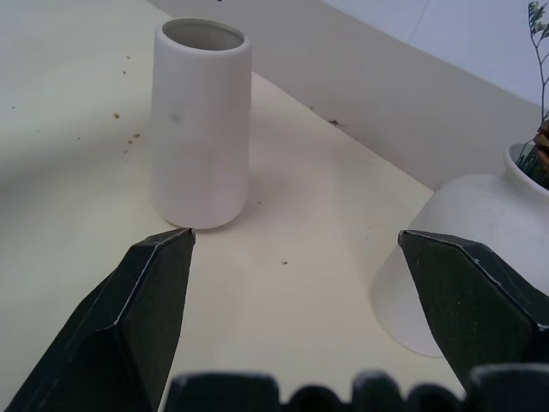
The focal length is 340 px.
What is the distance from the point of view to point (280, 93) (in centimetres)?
49.2

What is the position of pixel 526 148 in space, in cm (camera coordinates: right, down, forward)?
(13.2, -3.0, 17.3)

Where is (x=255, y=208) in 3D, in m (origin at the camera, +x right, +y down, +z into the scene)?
(-0.014, 0.002, 0.318)

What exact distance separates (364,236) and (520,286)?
0.261 metres

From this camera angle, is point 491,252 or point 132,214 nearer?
point 491,252

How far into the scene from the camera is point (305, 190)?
352mm

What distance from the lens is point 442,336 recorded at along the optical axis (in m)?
0.082

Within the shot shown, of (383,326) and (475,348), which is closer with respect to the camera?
(475,348)

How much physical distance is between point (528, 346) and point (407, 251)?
0.141ft

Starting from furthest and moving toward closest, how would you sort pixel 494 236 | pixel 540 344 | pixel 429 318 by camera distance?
pixel 494 236 → pixel 429 318 → pixel 540 344

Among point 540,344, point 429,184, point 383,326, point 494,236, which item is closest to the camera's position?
point 540,344

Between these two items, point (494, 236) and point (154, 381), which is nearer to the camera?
point (154, 381)

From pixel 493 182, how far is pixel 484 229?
2.6 cm

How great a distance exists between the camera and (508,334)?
0.205 feet

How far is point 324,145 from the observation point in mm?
419

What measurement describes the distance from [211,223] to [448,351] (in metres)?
0.209

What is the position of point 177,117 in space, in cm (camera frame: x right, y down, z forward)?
(-5.7, -5.4, 20.7)

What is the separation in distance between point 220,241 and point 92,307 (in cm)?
22.3

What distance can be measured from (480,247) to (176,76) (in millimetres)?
176

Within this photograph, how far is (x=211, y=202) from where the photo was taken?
254 mm

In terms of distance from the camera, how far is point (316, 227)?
316 millimetres

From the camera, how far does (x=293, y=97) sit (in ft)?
1.614

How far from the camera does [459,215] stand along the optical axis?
0.186m
